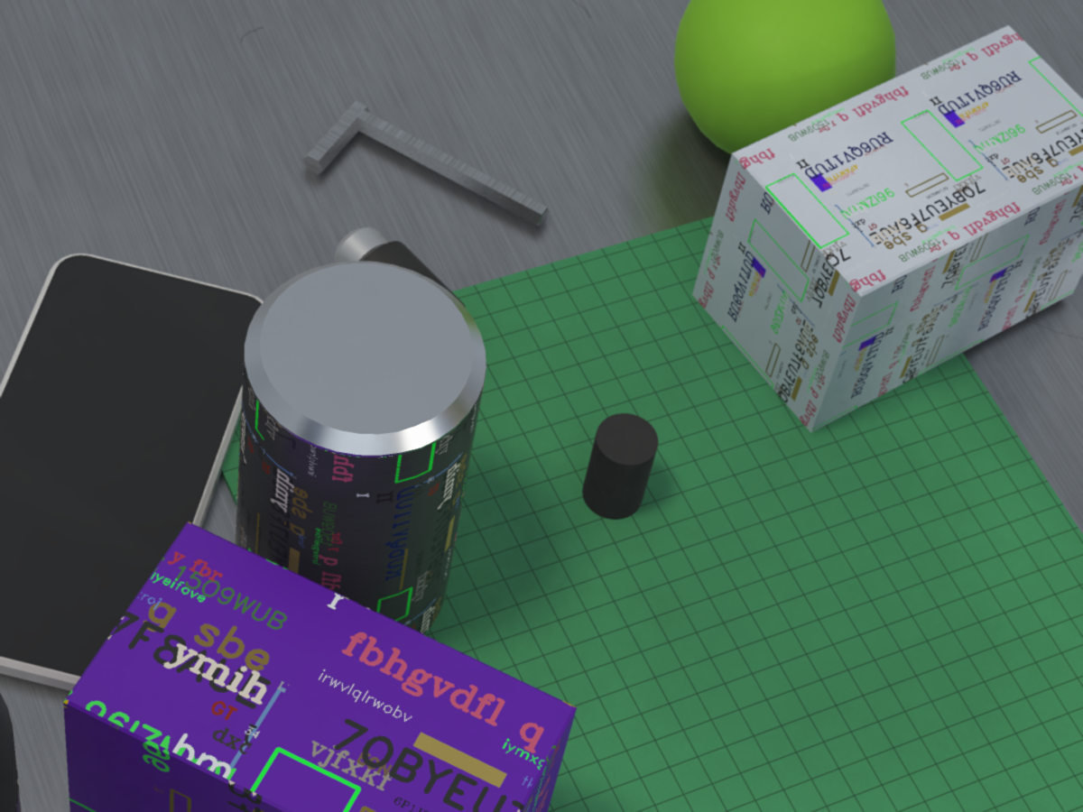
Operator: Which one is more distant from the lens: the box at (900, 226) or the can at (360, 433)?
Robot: the box
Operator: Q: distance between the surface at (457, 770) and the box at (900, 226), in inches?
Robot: 9.6 in
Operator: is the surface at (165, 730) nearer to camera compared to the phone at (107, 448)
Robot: yes
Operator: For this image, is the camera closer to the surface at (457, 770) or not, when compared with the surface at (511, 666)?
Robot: yes
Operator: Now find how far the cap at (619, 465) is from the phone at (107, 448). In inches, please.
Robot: 6.4 in
